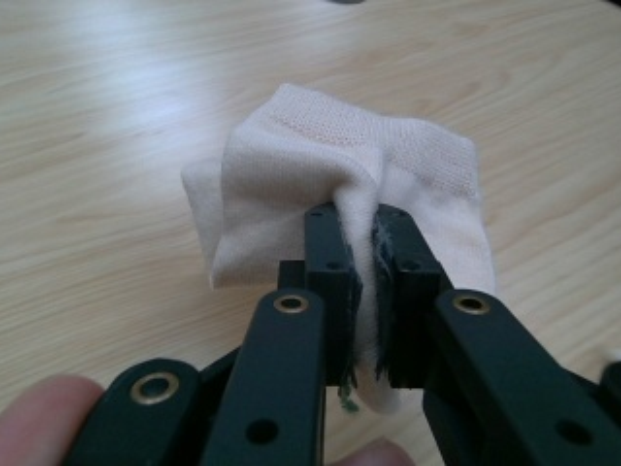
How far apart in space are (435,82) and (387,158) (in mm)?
224

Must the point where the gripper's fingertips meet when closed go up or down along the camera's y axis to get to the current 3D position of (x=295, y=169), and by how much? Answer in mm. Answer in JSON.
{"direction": "up", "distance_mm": 21}

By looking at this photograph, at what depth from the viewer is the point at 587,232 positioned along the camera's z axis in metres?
0.22

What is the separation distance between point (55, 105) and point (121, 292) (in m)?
0.14

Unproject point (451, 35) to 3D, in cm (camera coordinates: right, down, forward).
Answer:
(11.8, -16.5, 35.0)

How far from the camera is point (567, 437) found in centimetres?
4.9

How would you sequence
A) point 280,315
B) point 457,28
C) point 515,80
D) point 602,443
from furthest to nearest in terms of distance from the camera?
point 457,28, point 515,80, point 280,315, point 602,443

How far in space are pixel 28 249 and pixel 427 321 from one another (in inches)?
6.83

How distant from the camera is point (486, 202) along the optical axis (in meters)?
0.22

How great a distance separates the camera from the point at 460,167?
11.6cm

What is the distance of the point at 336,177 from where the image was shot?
0.10 m

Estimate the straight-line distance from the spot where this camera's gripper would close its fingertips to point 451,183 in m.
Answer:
0.03

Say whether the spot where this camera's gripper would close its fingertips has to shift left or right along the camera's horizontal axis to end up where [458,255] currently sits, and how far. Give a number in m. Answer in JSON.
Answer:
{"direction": "right", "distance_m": 0.027}

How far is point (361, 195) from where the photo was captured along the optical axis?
9.6 centimetres

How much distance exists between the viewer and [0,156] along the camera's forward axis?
8.25 inches

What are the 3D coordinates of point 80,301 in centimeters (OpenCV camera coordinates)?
(-9.0, 2.7, 16.4)

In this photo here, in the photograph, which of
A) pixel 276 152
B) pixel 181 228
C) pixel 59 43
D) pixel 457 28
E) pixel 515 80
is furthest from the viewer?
pixel 457 28

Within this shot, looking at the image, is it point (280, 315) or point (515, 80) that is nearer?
point (280, 315)

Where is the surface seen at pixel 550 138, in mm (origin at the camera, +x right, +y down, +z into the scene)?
(155, -61, 269)

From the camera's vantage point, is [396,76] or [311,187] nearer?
[311,187]

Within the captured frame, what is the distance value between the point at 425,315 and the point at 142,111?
221mm

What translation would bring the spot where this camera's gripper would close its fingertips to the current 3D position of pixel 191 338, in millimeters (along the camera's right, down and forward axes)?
(-56, 34, 46)

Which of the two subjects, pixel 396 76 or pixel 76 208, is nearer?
pixel 76 208

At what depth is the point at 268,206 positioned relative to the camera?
10.5cm

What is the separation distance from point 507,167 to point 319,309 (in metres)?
0.21

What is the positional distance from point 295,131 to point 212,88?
0.615ft

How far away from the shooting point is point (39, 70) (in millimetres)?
260
